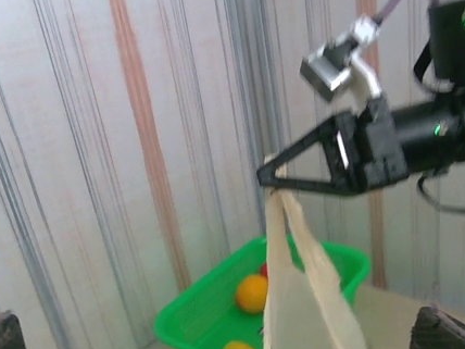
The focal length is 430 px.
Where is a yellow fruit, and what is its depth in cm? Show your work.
Position in the image: (251, 294)
Edges: (247, 311), (255, 274)
Apparent size = √((255 − 247)² + (311 − 274)²) = 38 px
Real size ≈ 7.2 cm
Depth = focal length × real size / apparent size = 430 × 7.2 / 38 = 81.5 cm
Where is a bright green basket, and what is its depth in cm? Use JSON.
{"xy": [203, 319], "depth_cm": 80.4}
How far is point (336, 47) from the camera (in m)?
0.33
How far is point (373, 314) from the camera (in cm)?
78.0
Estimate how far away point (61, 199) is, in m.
0.69
